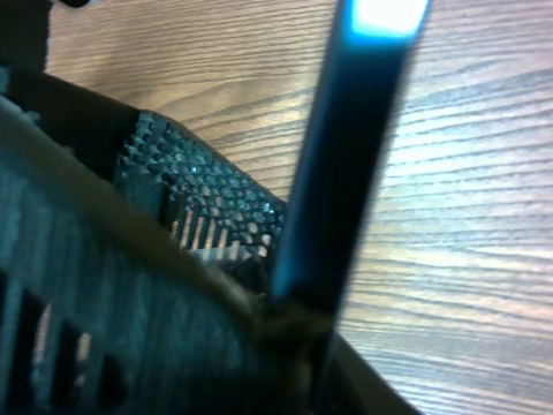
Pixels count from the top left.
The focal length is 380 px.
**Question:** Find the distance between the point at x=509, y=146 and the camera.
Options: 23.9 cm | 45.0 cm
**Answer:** 23.9 cm

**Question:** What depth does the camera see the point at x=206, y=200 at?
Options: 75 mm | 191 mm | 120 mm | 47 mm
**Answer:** 120 mm

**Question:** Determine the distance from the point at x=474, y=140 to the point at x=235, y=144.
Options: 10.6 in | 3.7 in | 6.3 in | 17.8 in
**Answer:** 6.3 in

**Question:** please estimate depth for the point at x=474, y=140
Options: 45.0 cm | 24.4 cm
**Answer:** 24.4 cm

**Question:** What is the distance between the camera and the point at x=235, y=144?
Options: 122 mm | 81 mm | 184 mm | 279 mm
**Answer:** 279 mm

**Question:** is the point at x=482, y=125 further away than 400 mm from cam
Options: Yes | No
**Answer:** No

